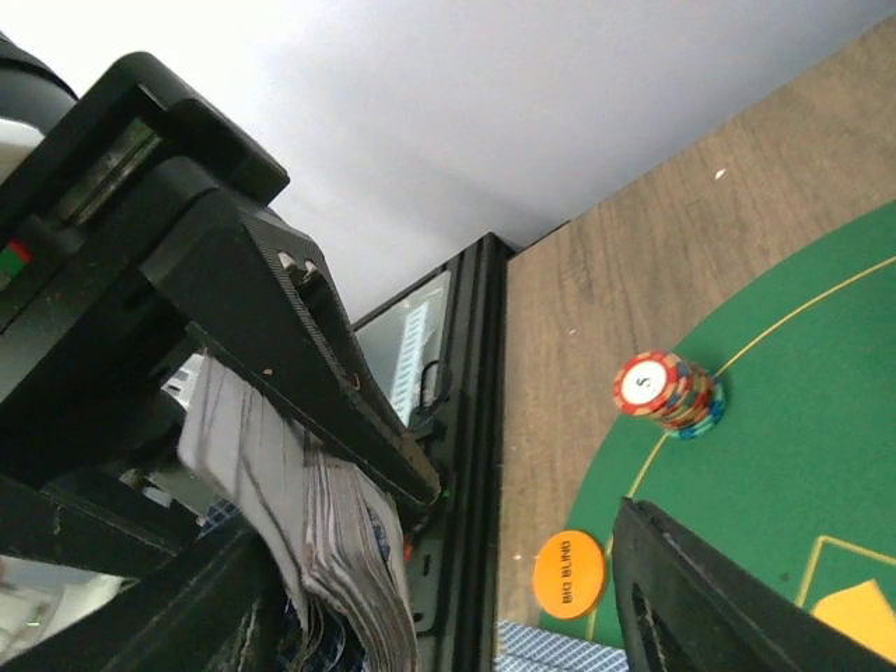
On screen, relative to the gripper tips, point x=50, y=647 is lower.
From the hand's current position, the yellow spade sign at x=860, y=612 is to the right.
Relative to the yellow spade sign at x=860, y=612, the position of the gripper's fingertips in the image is higher.
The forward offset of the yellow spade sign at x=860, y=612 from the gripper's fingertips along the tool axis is 3 in.
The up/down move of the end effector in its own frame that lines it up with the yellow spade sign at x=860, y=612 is 5 in down.
